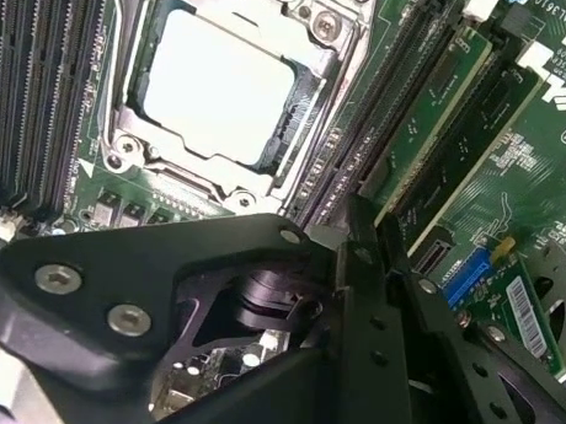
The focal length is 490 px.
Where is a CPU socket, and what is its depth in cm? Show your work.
Position in the image: (244, 60)
Opposite edges: (126, 41), (339, 104)
Apparent size = √((339 − 126)² + (104 − 41)²) = 222 px
Actual size ≈ 7.2 cm
Depth = focal length × actual size / apparent size = 490 × 7.2 / 222 = 15.9 cm
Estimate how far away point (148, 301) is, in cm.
7.9
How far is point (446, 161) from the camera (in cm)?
16.0
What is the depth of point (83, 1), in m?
0.153
